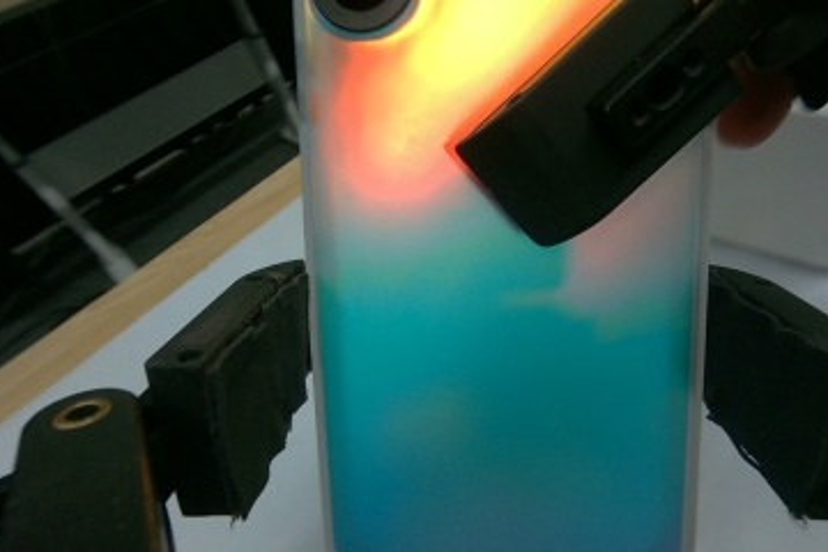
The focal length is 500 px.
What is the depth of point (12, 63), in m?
1.357
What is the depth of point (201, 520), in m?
0.247
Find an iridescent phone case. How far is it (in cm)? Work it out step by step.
Position in the image: (509, 350)
Edges: (313, 276), (700, 276)
Span in pixels = 700 − 313 = 387 px
True span ≈ 6.6 cm
Depth = focal length × true span ÷ span in pixels = 500 × 6.6 ÷ 387 = 8.5 cm
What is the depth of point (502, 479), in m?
0.085
